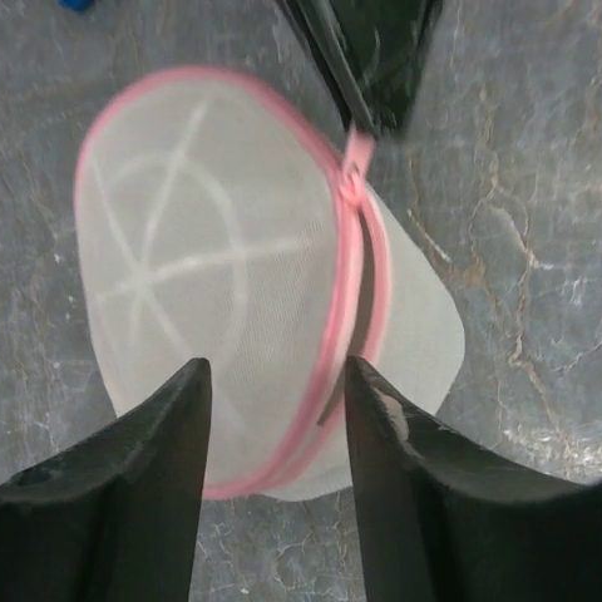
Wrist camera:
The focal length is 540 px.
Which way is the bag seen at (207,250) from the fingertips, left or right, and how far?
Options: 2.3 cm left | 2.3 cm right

2.3 cm left

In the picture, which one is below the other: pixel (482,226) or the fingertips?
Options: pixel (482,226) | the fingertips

the fingertips

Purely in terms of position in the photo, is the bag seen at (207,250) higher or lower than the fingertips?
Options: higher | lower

higher

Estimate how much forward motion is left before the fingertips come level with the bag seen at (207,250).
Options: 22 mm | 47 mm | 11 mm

47 mm

